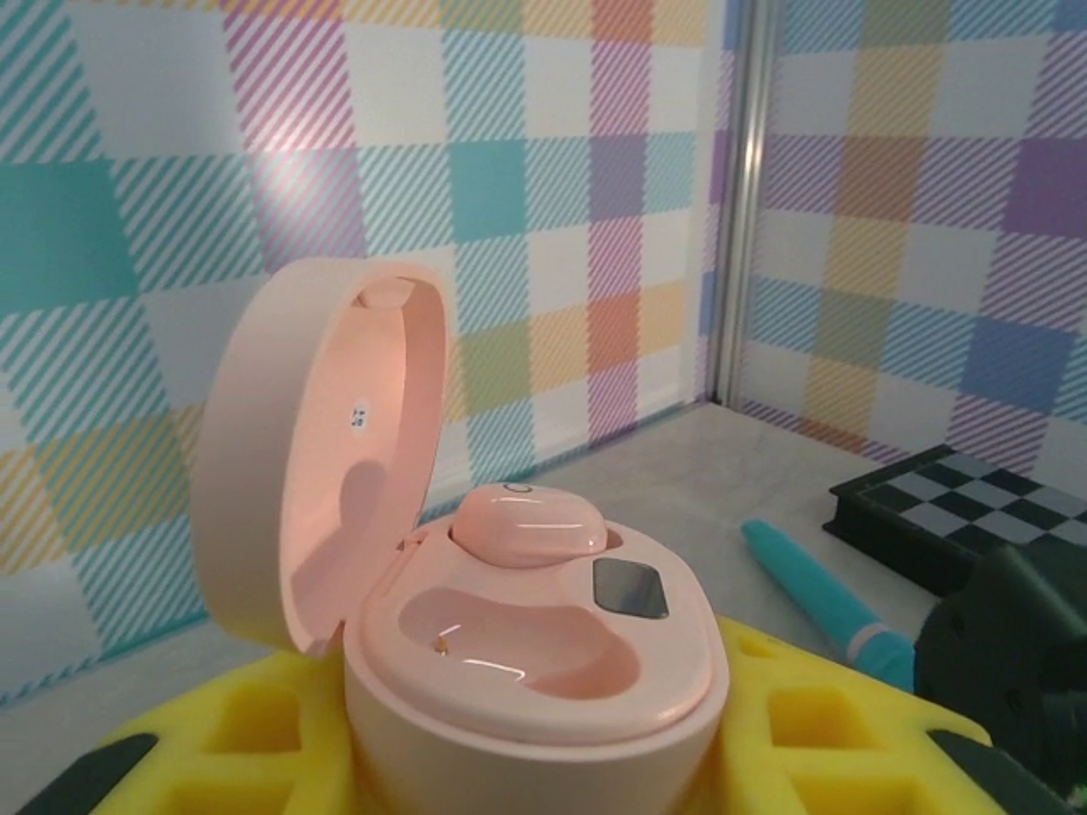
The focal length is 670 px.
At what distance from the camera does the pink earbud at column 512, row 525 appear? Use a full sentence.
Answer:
From the viewpoint of this photo, the pink earbud at column 512, row 525 is 0.085 m away.
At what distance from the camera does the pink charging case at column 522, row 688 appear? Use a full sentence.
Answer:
From the viewpoint of this photo, the pink charging case at column 522, row 688 is 0.057 m away.
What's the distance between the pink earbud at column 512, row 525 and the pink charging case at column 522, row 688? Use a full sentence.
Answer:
Going straight from the pink earbud at column 512, row 525 to the pink charging case at column 522, row 688 covers 0.029 m.
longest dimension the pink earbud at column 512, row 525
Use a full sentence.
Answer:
Based on the photo, the length of the pink earbud at column 512, row 525 is estimated at 0.021 m.
